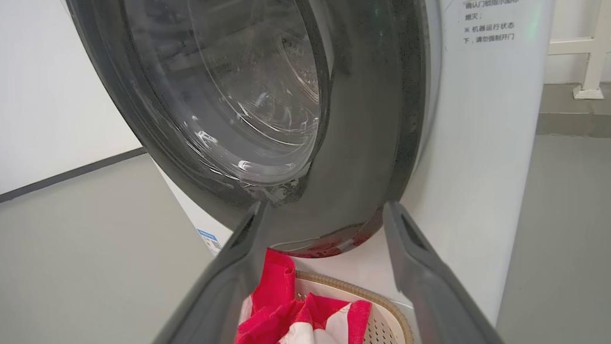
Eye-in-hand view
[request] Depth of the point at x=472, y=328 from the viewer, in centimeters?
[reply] About 5.7cm
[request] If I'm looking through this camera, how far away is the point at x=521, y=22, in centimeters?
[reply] About 16.5cm
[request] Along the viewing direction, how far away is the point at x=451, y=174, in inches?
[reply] About 9.5in
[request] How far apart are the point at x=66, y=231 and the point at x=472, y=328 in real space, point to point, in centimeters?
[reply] About 150.2cm
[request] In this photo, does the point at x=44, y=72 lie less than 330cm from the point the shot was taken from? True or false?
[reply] True
